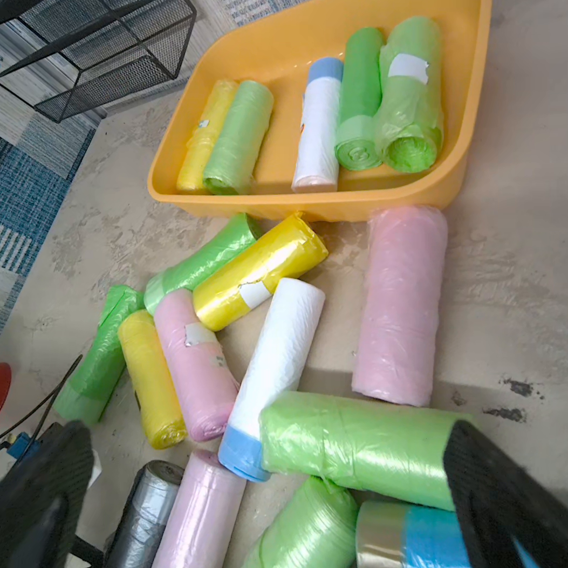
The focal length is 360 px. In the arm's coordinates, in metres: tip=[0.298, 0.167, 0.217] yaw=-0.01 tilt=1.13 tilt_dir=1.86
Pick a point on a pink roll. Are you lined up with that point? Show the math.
Pink roll: at (394, 376)
Going straight down, the gripper lands at: (412, 478)
Gap right in the image ~ -0.001 m
Gap up in the image ~ 0.054 m
Image right, in the arm's axes = (cos(yaw), sin(yaw)) = (cos(-0.01), sin(-0.01)) = (1.000, -0.010)
Image up, in the arm's axes = (-sin(yaw), cos(yaw)) = (0.010, 1.000)
Move = gap right * image right + gap up * image up = -0.001 * (1.000, -0.010) + 0.054 * (0.010, 1.000) = (0.000, 0.054) m
Target = tip + move = (0.298, 0.167) + (0.000, 0.054) = (0.298, 0.221) m
Length of the move = sqrt(0.000**2 + 0.054**2) = 0.054 m
Lined up (within 0.02 m)? 0.054 >= 0.02, so no
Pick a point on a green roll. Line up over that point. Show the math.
Green roll: at (235, 151)
Going straight down, the gripper lands at: (412, 478)
Gap right in the image ~ -0.134 m
Gap up in the image ~ 0.304 m
Image right, in the arm's axes = (cos(yaw), sin(yaw)) = (cos(-0.01), sin(-0.01)) = (1.000, -0.010)
Image up, in the arm's axes = (-sin(yaw), cos(yaw)) = (0.010, 1.000)
Move = gap right * image right + gap up * image up = -0.134 * (1.000, -0.010) + 0.304 * (0.010, 1.000) = (-0.131, 0.305) m
Target = tip + move = (0.298, 0.167) + (-0.131, 0.305) = (0.167, 0.472) m
Length of the move = sqrt((-0.131)**2 + 0.305**2) = 0.332 m
Lined up to begin with (within 0.02 m)? 0.332 >= 0.02, so no
